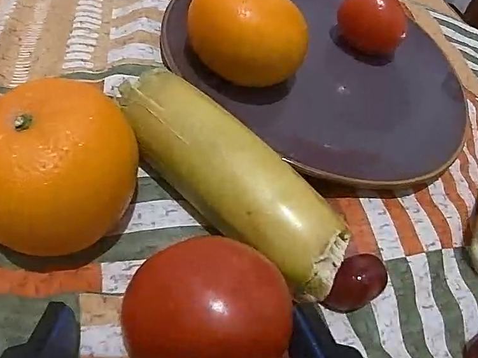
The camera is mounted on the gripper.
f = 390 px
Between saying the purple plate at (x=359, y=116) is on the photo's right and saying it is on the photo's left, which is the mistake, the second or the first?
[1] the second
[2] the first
[1]
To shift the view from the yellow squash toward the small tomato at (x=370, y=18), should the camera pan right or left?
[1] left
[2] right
[2]
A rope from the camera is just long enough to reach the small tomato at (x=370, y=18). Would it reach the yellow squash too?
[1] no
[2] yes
[2]
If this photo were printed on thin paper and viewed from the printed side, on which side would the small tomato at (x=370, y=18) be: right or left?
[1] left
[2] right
[2]
